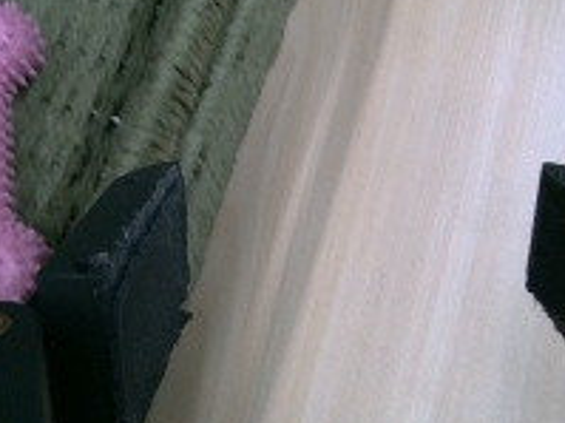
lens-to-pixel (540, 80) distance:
264 mm
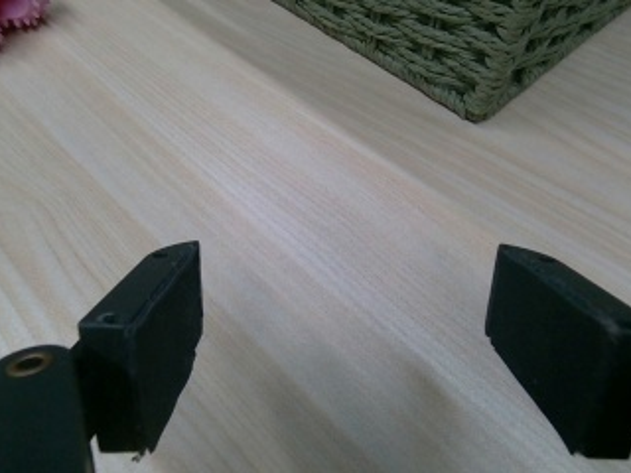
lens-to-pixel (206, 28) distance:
214 mm
